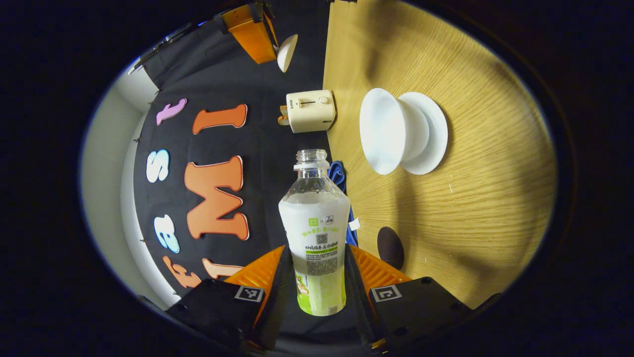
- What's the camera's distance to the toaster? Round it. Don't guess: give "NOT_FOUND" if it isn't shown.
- ~41 cm.
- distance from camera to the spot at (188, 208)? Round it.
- ~47 cm.
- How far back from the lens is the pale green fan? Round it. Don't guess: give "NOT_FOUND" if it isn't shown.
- NOT_FOUND
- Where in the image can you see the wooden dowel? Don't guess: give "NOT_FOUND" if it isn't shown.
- NOT_FOUND
